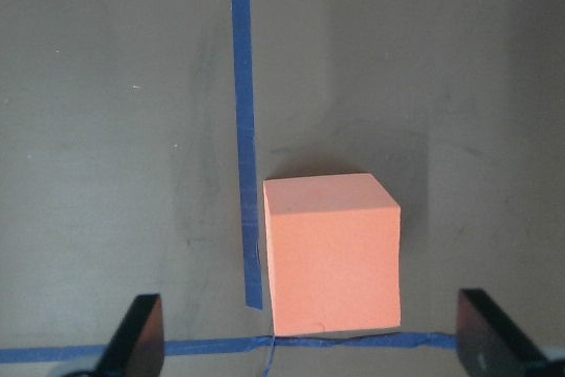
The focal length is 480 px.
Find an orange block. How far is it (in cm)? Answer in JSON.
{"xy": [332, 225], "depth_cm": 22.3}
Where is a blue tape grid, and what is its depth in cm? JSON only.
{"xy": [399, 341], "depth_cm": 29.9}
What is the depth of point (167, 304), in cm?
29.0
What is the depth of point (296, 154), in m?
0.276
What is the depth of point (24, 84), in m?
0.266
